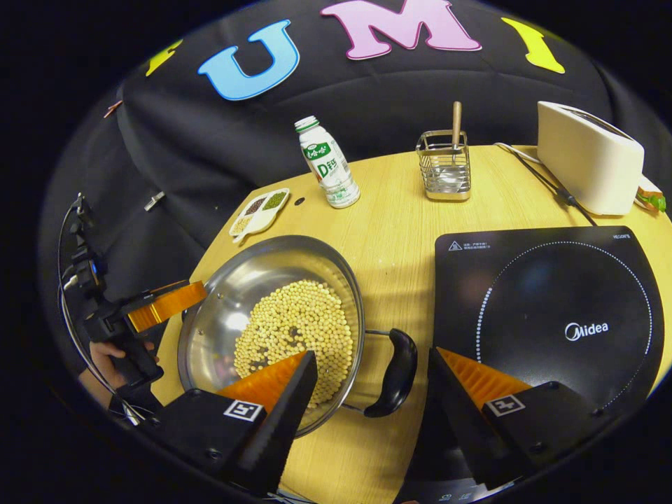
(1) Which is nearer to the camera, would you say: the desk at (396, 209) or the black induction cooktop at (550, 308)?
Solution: The black induction cooktop.
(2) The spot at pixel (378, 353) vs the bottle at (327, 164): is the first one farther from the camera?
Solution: Nope.
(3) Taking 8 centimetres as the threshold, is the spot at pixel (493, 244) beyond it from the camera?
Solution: Yep.
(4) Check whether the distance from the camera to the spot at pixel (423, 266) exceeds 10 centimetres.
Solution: Yep.
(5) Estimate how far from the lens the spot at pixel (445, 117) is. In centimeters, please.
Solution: 49.0 centimetres.
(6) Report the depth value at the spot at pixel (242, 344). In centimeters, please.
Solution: 27.8 centimetres.
